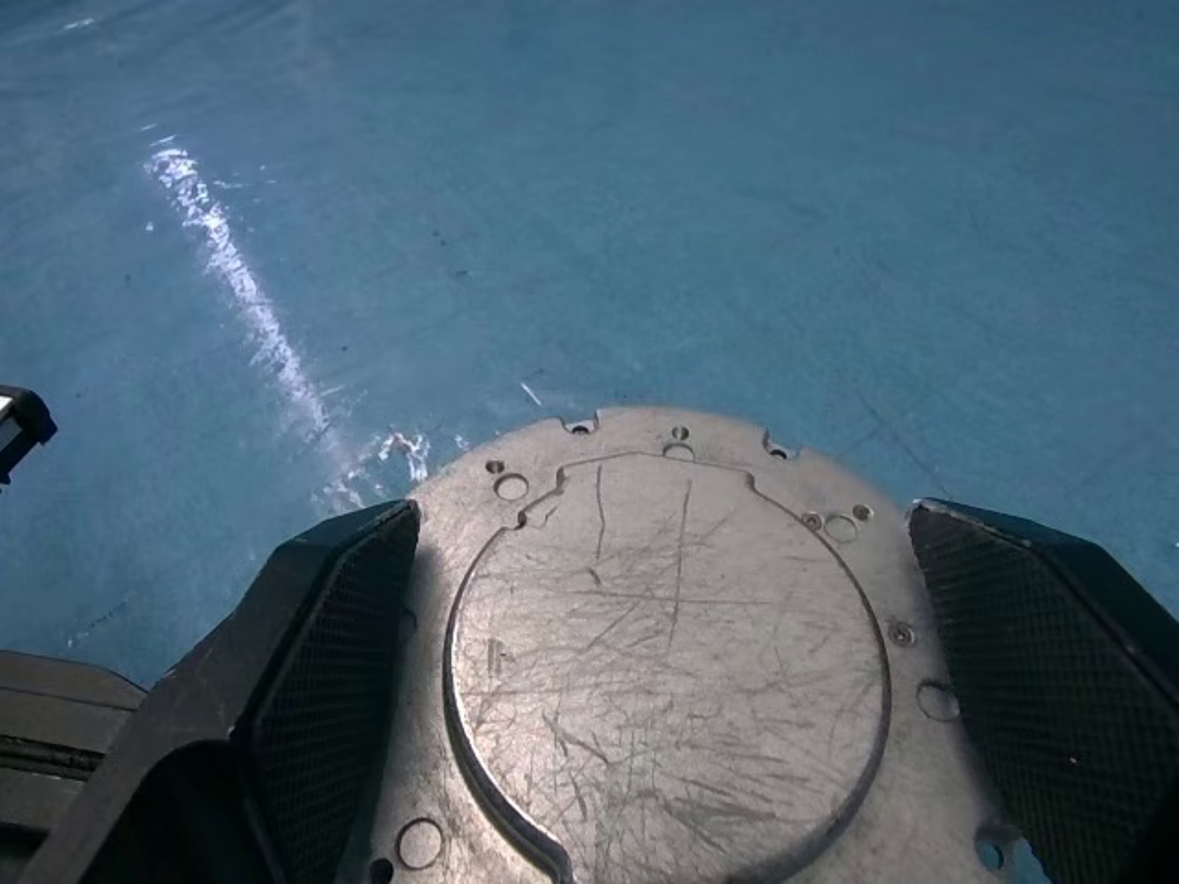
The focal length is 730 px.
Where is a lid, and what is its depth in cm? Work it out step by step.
Pixel: (662, 645)
Opposite edges: (509, 528), (829, 833)
Apparent size = sqrt((829 - 509)^2 + (833 - 528)^2) = 442 px
Actual size: about 5.3 cm
Distance from the camera = focal length * actual size / apparent size = 730 * 5.3 / 442 = 8.8 cm
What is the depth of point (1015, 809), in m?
0.074
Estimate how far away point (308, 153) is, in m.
0.298
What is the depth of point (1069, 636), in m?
0.069
